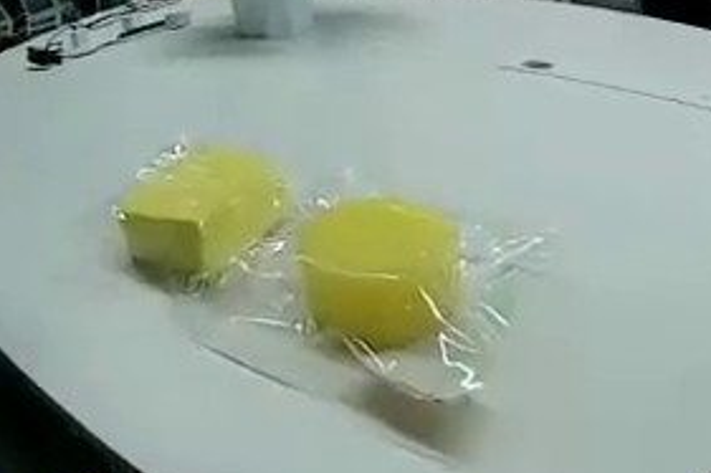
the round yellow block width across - 7 cm
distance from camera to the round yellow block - 22 cm
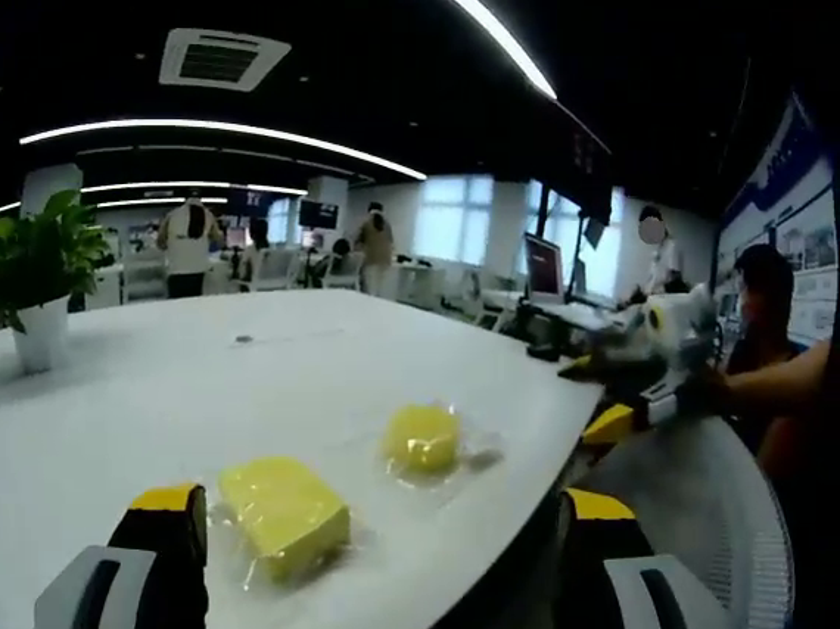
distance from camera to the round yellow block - 29 cm
